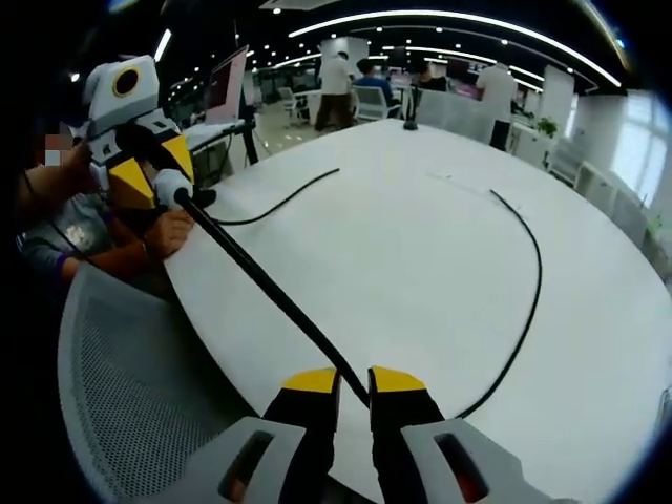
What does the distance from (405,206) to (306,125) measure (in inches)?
171.36

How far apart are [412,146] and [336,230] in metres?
0.518

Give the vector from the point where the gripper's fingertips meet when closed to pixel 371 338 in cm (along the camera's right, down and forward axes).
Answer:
(2.3, 2.2, 10.4)

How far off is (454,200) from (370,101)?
262.1 centimetres

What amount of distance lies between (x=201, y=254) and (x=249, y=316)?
0.177 m

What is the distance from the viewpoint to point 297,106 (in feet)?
11.631

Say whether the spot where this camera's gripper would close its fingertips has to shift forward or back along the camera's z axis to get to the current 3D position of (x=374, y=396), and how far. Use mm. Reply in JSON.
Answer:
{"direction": "back", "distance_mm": 50}

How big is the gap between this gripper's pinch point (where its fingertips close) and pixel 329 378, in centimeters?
4.1

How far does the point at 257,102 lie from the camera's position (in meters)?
4.213

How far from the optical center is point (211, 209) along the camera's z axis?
0.432 m

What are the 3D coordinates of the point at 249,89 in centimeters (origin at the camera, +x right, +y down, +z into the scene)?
(-229.2, -405.9, 371.2)

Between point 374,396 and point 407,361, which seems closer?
point 374,396

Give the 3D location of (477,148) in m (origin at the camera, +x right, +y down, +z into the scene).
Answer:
(0.544, -0.468, 0.719)

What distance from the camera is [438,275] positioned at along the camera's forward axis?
11.21 inches

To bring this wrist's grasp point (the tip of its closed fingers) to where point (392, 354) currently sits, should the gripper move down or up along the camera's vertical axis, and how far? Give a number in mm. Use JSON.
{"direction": "down", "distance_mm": 37}

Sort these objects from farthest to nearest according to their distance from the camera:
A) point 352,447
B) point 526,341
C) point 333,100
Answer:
point 333,100 > point 526,341 > point 352,447

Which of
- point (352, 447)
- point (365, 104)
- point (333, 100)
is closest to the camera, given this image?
point (352, 447)

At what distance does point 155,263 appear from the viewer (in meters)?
0.322

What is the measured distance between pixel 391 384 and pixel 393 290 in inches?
7.64

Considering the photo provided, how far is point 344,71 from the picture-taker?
7.868 feet

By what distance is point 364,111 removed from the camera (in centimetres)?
242.5

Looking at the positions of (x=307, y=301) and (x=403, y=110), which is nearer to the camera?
(x=307, y=301)

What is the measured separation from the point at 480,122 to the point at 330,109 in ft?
9.985

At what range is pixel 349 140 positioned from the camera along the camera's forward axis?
707 mm

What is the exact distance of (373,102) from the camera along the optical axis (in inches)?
88.32

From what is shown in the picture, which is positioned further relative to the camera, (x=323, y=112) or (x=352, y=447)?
(x=323, y=112)

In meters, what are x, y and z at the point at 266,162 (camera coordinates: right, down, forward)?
(-0.244, -0.302, 0.600)
